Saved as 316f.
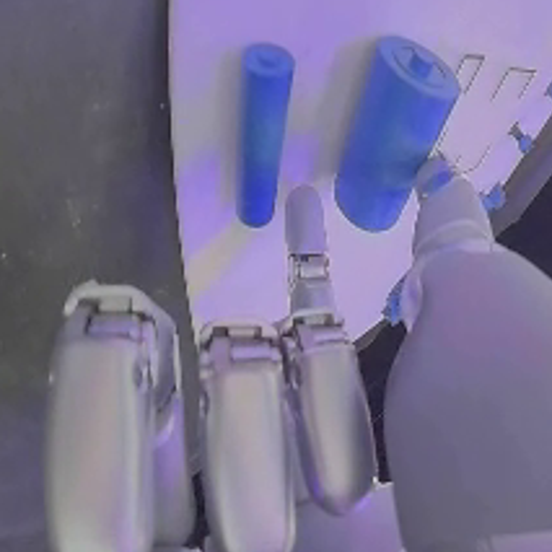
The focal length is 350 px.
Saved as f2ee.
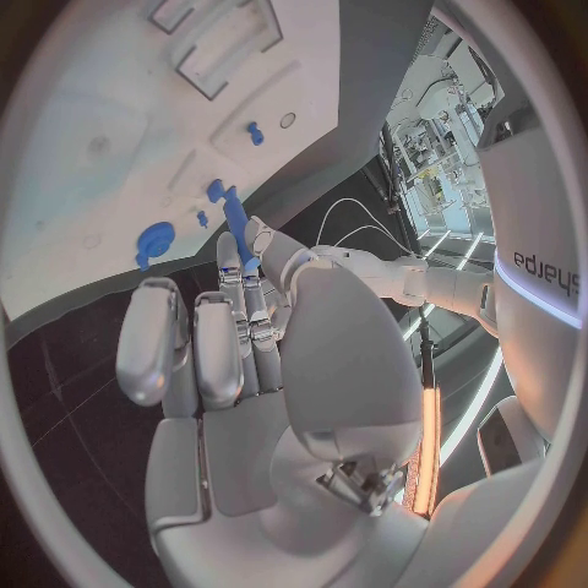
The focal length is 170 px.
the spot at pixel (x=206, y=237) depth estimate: 34.3 cm
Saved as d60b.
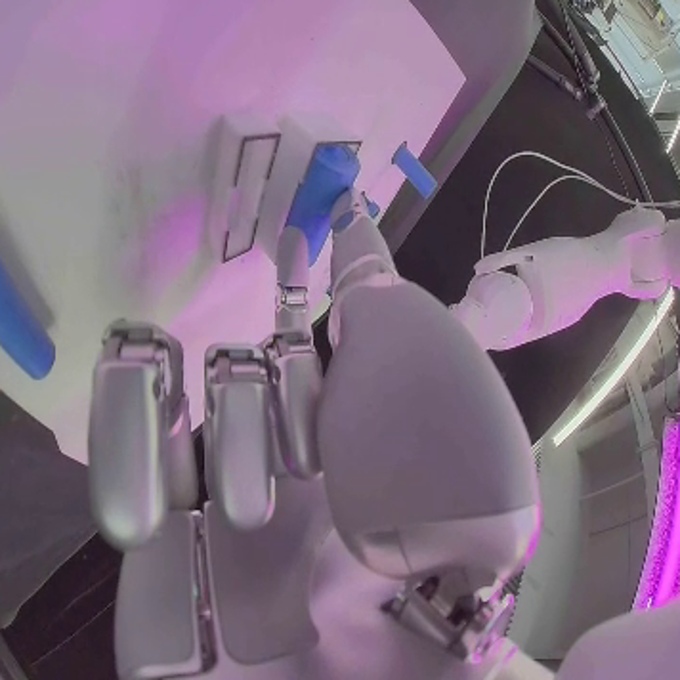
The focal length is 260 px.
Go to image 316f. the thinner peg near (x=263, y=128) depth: 9.5 cm
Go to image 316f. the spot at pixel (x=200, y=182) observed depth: 11.7 cm
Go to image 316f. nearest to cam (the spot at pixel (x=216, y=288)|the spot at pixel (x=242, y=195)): the spot at pixel (x=242, y=195)
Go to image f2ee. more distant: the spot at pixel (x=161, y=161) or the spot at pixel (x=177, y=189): the spot at pixel (x=177, y=189)
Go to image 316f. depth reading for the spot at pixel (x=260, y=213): 11.9 cm
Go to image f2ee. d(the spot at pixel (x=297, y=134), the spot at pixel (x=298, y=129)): 1.0 cm
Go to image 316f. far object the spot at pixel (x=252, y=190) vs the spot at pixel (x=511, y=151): the spot at pixel (x=511, y=151)
